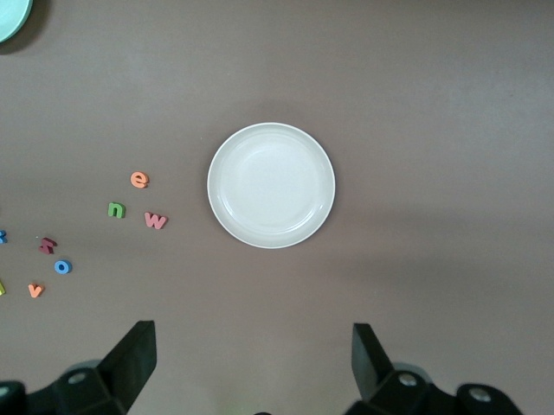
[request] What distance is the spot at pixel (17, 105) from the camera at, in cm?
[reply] That's 53.3 centimetres.
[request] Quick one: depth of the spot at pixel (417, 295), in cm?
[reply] It's 58.0 centimetres away.
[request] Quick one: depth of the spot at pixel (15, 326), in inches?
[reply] Its depth is about 24.5 inches.
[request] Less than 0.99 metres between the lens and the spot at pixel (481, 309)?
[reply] Yes
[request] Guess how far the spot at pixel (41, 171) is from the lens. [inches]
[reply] The depth is 21.9 inches.
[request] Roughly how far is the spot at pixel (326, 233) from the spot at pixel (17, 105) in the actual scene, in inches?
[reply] I'd say 21.3 inches.
